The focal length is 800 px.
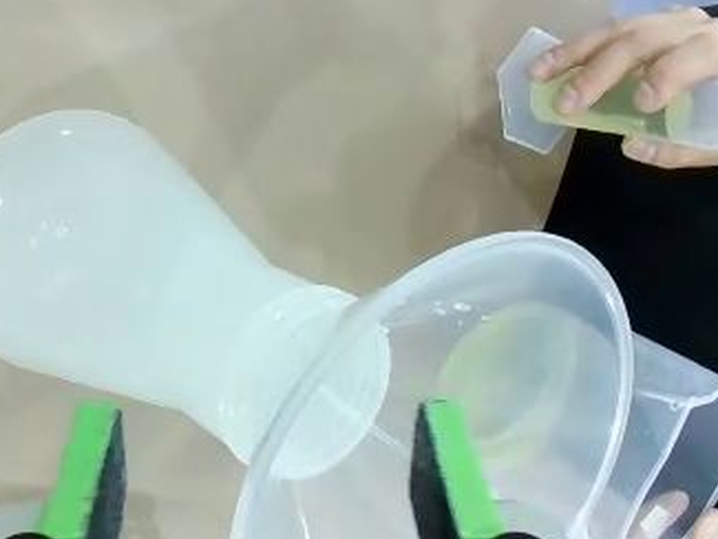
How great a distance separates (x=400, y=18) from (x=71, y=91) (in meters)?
0.181

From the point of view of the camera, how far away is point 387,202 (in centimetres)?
42.1

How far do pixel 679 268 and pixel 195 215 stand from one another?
1.059 ft

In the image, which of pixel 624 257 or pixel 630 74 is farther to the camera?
pixel 624 257

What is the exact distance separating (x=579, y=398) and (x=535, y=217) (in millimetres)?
357

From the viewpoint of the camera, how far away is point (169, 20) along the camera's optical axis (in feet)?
1.024

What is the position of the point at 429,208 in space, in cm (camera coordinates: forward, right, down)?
(44.4, 4.0, -3.4)

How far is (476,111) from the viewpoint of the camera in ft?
1.481

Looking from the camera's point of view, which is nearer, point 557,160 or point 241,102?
point 241,102

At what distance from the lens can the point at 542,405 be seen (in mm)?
175

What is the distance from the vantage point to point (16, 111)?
0.914ft

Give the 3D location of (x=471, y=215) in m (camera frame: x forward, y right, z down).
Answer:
(0.470, 0.067, -0.032)

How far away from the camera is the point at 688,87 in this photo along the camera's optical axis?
0.353m

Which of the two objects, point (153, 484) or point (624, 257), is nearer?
point (153, 484)

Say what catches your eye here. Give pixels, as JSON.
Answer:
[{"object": "beaker", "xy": [674, 442]}]

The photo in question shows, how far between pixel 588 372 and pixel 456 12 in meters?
0.300

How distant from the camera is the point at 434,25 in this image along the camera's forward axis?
16.30 inches

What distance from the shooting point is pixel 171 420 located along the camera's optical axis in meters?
0.364
